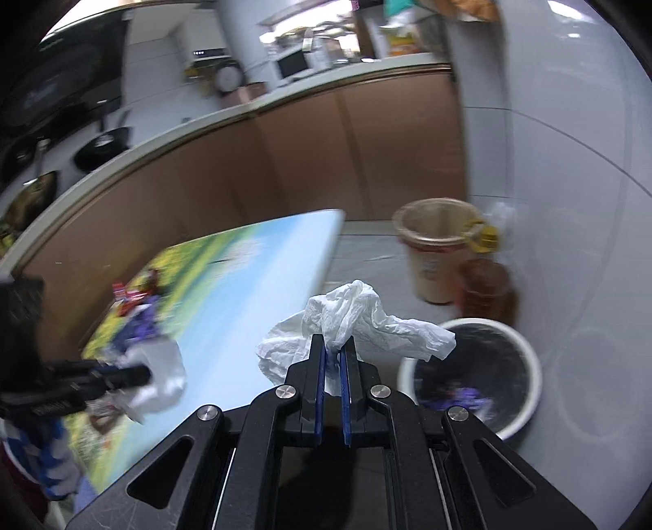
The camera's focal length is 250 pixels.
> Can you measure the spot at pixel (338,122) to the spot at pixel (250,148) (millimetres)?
I'd say 429 mm.
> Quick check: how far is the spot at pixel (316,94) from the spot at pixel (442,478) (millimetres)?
approx 1133 mm
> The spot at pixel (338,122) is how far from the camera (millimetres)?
Its depth is about 897 mm.
